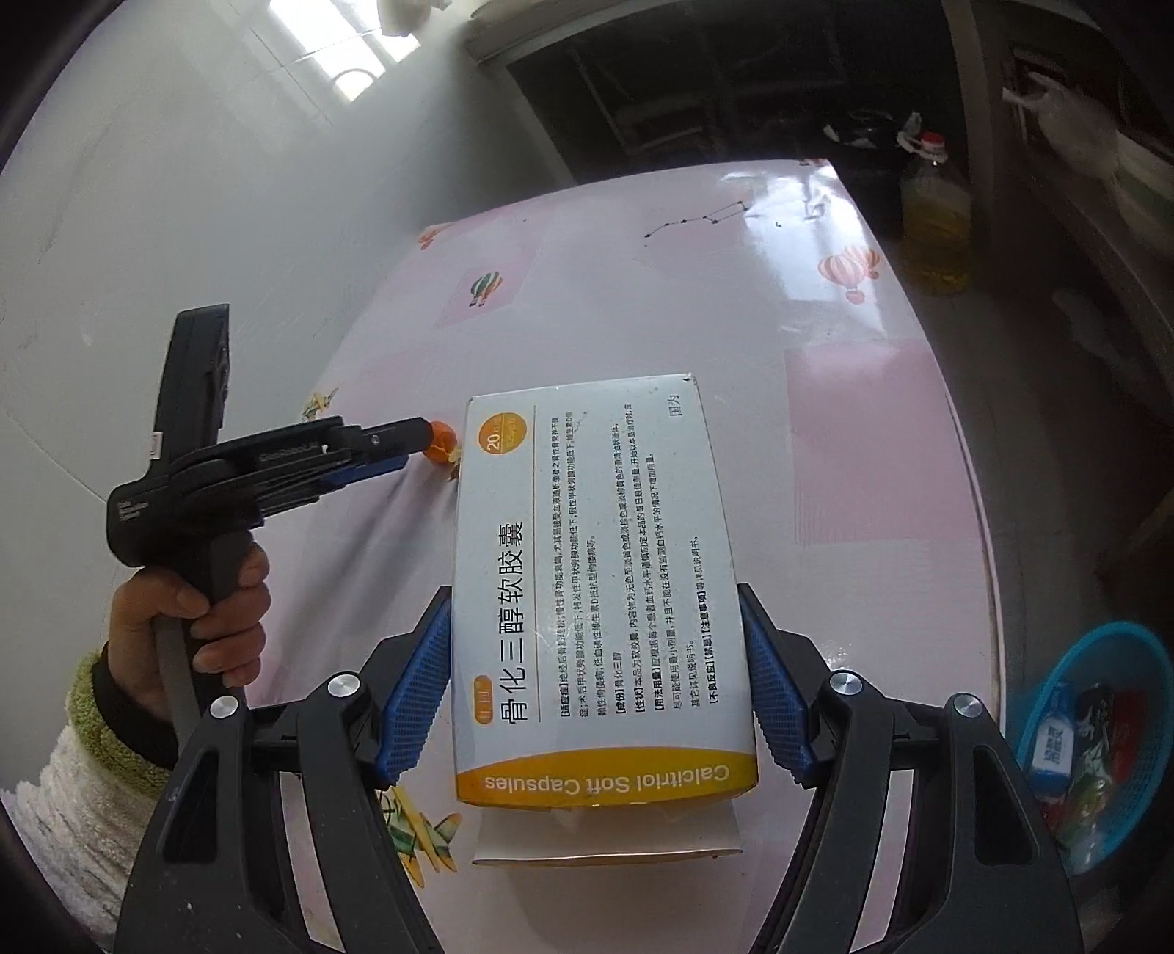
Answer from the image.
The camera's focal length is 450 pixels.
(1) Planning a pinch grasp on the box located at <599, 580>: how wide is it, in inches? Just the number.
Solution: 2.6
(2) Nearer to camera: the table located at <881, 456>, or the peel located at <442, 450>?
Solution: table
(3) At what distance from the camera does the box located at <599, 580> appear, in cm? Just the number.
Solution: 10.2
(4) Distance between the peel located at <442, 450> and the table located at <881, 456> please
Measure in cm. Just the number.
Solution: 22.2
